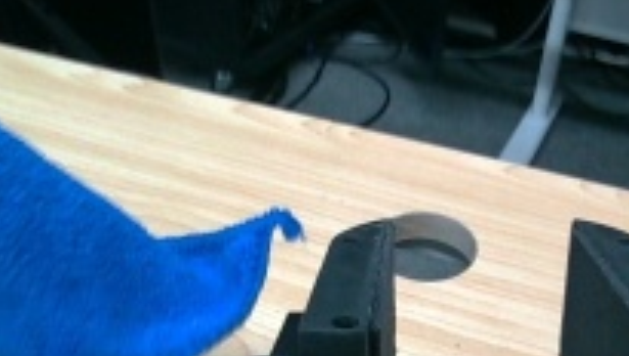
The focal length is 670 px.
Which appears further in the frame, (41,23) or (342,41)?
(342,41)

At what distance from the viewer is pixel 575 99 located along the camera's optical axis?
1684 mm

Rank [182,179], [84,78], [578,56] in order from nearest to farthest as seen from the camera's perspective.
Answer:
[182,179] < [84,78] < [578,56]

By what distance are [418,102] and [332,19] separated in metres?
0.38

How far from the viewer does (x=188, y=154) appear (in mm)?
384

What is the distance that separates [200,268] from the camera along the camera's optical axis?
153mm

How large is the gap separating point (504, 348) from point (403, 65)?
164.1 centimetres

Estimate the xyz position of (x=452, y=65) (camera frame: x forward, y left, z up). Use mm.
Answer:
(1846, -384, 308)

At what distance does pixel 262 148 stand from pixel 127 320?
10.04 inches

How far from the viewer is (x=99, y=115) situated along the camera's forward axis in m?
0.42

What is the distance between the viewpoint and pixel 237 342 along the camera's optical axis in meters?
0.27

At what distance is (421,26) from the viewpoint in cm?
158.5

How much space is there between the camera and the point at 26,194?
0.418 ft

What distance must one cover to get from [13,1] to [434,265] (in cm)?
139.6

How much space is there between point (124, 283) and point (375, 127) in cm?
148.0

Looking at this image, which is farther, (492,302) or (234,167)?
(234,167)

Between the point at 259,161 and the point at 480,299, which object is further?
the point at 259,161

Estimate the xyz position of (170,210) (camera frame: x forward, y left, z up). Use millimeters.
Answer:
(345, 69, -17)

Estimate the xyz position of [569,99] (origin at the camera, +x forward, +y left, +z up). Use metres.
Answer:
(1.684, -0.661, 0.206)

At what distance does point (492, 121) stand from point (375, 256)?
1.58 m

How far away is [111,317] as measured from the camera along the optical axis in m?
0.14

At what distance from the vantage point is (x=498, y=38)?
190.6cm

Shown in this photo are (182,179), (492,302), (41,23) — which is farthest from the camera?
(41,23)
